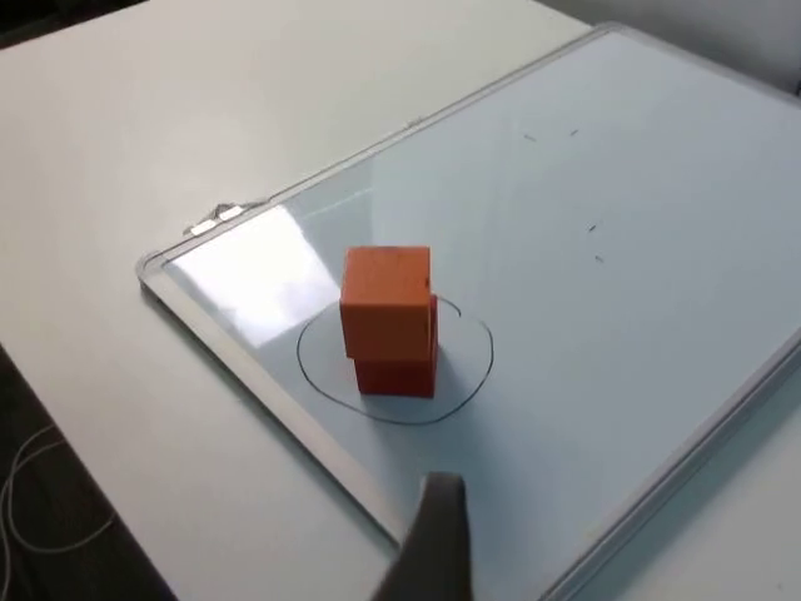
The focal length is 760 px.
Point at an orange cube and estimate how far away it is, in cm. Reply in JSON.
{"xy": [384, 301], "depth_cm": 42.3}
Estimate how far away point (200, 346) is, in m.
0.539
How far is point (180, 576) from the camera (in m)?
0.427
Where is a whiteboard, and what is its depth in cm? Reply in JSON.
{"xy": [602, 203], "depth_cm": 63.6}
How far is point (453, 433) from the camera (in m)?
0.482
